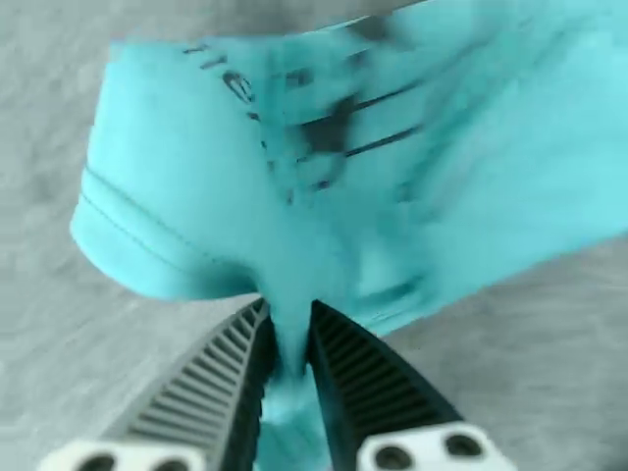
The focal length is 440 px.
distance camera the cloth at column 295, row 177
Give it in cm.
18.4
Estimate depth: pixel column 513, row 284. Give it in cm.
21.0
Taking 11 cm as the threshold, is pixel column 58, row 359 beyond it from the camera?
yes
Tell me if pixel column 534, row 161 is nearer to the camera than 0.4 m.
yes
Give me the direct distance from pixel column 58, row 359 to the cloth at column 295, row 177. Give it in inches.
6.2
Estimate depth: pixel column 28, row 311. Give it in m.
0.224
